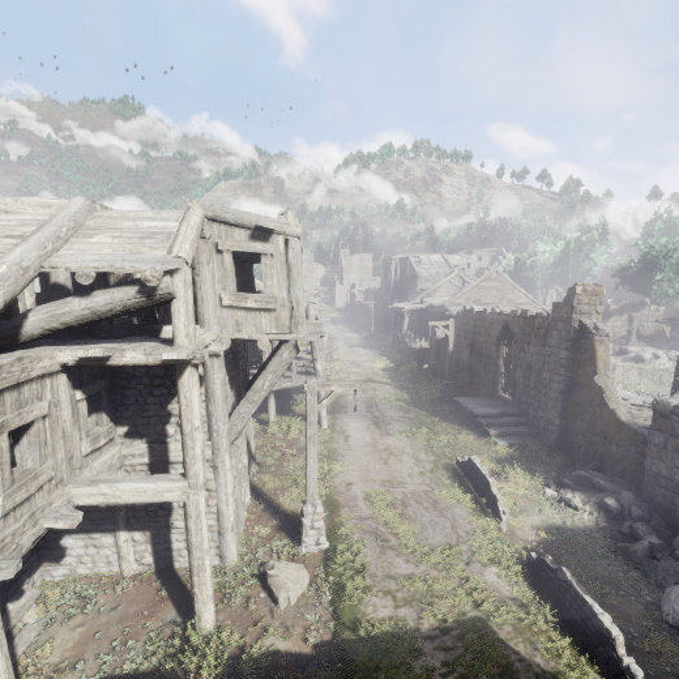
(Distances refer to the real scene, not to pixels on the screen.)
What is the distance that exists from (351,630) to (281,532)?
397 centimetres

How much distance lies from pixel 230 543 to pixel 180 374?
17.8ft

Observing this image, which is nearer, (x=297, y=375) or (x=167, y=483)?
(x=167, y=483)

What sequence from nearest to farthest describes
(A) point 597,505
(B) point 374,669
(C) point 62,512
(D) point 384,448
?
(C) point 62,512 → (B) point 374,669 → (A) point 597,505 → (D) point 384,448

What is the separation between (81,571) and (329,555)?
6.50 metres

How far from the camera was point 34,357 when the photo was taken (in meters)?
7.07

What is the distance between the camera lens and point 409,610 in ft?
30.0

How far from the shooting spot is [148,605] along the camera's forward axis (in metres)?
9.60

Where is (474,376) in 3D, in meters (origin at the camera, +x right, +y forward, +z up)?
(8.18, 25.36, -2.35)

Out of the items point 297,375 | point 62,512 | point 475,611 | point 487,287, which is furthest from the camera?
point 487,287

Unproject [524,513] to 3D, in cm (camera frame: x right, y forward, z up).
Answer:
(591, 1309, -562)

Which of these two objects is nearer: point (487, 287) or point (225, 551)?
point (225, 551)

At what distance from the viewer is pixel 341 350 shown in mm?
43752

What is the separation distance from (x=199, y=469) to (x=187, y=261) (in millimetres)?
4108

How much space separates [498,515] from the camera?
12565 millimetres

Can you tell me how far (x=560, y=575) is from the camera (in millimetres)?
9392

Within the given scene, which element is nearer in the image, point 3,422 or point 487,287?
point 3,422

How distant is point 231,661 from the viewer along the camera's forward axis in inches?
305

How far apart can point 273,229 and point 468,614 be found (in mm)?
9828

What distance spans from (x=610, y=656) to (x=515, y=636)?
1.72m

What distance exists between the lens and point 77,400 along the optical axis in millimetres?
8490

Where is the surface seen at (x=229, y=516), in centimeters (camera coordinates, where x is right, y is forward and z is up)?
(-290, 1062, -468)

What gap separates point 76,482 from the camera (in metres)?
8.10
